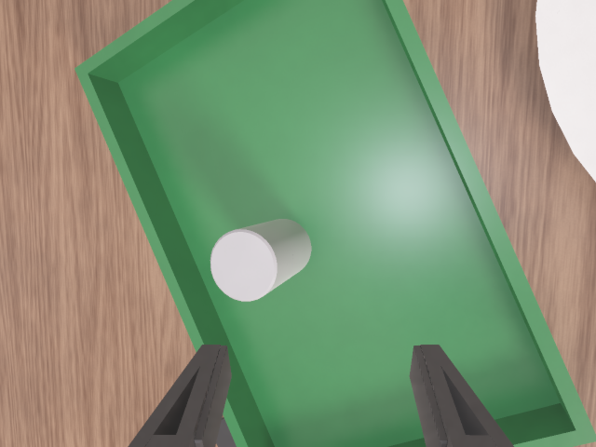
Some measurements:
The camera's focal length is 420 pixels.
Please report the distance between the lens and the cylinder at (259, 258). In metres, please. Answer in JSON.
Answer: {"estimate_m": 0.179}
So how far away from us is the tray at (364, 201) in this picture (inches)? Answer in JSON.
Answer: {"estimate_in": 8.5}
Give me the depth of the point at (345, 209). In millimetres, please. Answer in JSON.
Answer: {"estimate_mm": 220}
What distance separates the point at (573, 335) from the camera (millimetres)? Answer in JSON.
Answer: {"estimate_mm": 194}
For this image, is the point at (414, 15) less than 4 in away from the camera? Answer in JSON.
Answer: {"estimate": false}
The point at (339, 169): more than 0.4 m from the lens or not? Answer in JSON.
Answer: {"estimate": false}
